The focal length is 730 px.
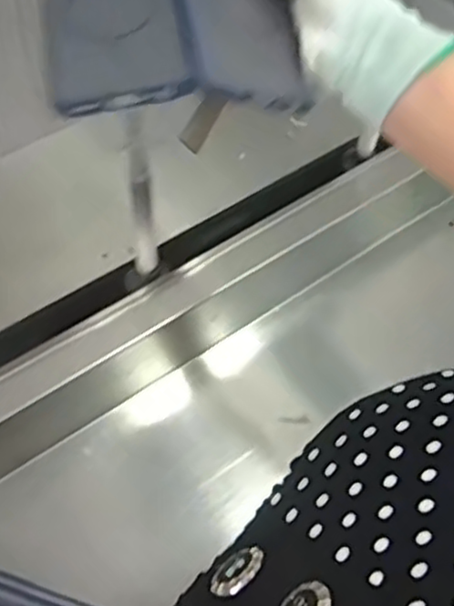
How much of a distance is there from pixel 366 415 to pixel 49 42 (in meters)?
0.259

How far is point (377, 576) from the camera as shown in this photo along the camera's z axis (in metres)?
0.256

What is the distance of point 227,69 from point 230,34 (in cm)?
2.8

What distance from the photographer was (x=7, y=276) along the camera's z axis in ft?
2.449

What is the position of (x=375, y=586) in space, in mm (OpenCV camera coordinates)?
(50, 96, 254)

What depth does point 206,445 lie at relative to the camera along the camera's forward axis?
41.07 inches

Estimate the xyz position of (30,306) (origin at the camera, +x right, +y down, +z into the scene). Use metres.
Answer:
(-0.209, 0.004, 0.762)

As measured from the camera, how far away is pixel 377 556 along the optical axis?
26.2 centimetres

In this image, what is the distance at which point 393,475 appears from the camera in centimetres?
28.6

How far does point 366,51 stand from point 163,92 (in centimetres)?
11.7

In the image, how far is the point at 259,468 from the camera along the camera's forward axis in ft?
3.109

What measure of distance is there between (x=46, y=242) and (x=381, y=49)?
1.495ft

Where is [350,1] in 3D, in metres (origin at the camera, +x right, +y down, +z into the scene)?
(0.068, -0.168, 0.404)

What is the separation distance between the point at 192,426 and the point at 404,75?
2.351ft

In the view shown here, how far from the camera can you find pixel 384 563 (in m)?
0.258

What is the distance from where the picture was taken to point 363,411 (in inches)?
13.03

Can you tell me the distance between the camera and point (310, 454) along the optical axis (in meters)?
0.329
